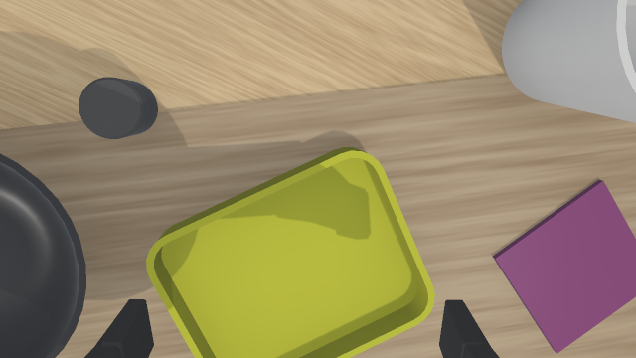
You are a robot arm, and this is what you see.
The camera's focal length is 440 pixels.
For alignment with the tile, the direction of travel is right.
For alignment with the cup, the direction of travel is right.
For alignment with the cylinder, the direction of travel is left.
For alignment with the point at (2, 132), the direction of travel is left.
